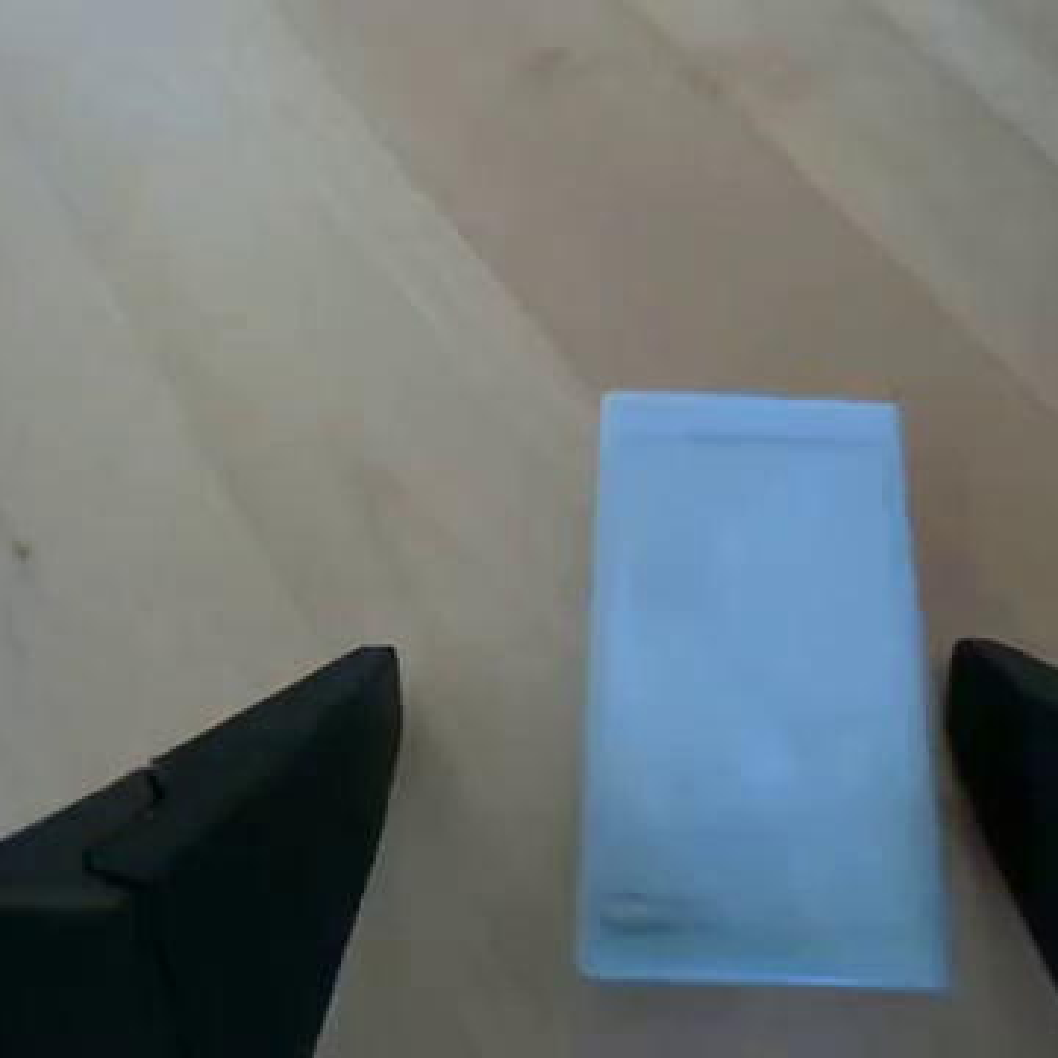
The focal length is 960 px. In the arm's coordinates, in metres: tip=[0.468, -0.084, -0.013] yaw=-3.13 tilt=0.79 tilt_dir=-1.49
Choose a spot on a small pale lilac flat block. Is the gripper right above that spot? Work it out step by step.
Small pale lilac flat block: pixel (762, 683)
Spot straight below the gripper: (686, 686)
Gap right in the image ≈ 0.008 m
Gap up in the image ≈ -0.002 m
Image right, in the arm's axes = (cos(yaw), sin(yaw)) = (cos(-3.13), sin(-3.13)) = (-1.000, -0.012)
Image up, in the arm's axes = (-sin(yaw), cos(yaw)) = (0.012, -1.000)
Move = gap right × image right + gap up × image up = 0.008 × (-1.000, -0.012) + (-0.002) × (0.012, -1.000) = (-0.008, 0.002) m
Goal = tip + move = (0.468, -0.084) + (-0.008, 0.002) = (0.460, -0.082) m
Distance to move = √((-0.008)² + 0.002²) = 0.008 m
Lined up (within 0.02 m)? 0.008 < 0.02, so yes
